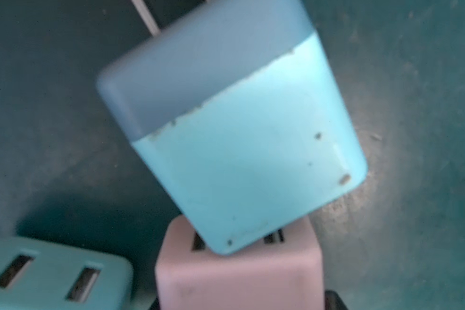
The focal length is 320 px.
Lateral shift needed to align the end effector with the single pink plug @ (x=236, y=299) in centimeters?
0.3 left
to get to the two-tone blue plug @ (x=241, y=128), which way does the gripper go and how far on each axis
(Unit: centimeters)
0.1 left, 5.8 up, 1.0 back
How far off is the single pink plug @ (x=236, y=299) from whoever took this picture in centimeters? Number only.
7.0
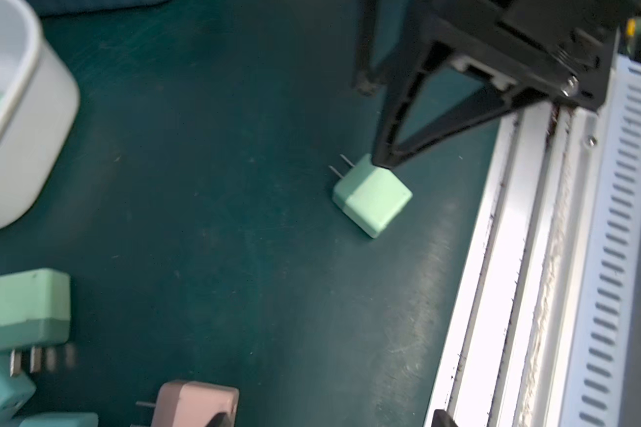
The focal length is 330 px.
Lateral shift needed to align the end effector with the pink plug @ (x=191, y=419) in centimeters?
8.2 left
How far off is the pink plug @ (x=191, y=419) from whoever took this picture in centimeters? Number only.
19.4
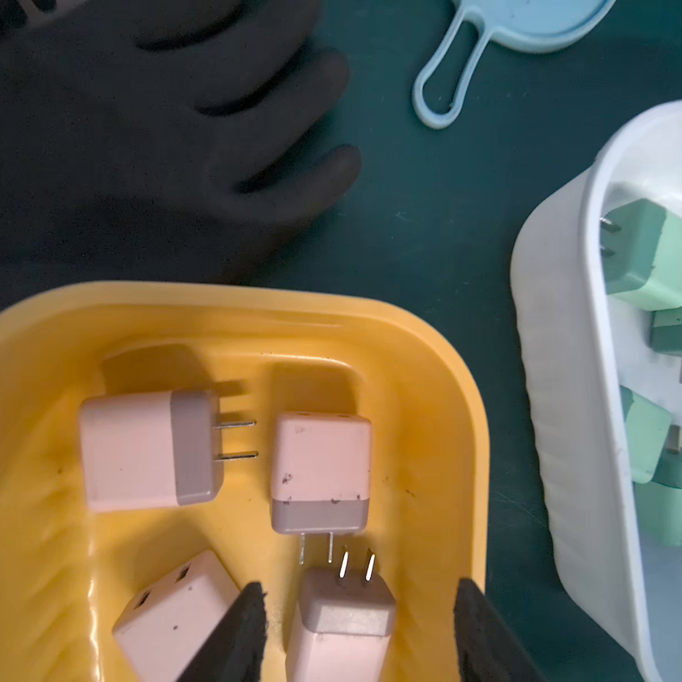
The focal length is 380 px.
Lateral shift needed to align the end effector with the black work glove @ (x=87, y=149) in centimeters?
9.2 left
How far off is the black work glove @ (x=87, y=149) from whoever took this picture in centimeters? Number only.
12.9
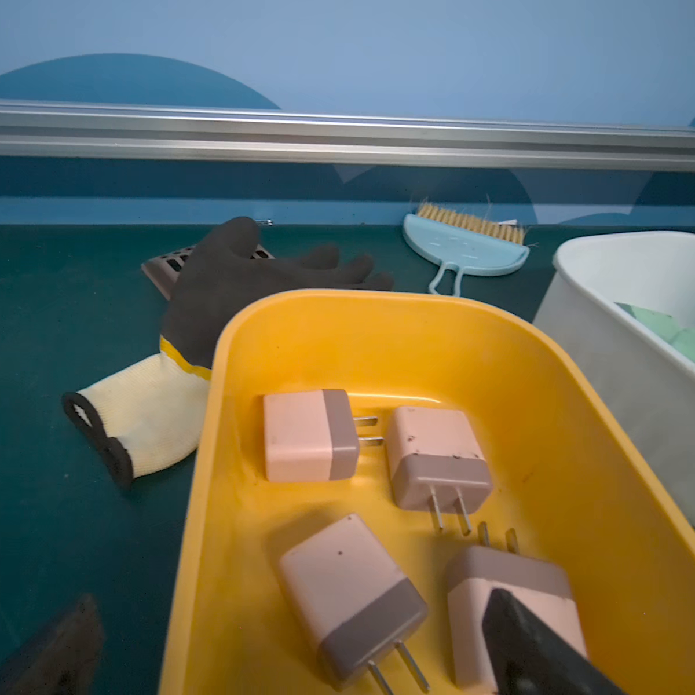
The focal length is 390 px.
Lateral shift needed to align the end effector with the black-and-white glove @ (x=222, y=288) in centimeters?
4.4 left
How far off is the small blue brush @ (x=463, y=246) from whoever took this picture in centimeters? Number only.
36.2
